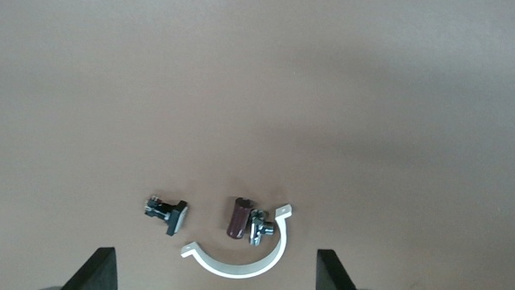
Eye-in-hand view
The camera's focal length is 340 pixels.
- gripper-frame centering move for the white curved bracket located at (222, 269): 0.7 in to the left and 7.7 in down.
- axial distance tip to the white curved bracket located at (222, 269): 15.7 in.
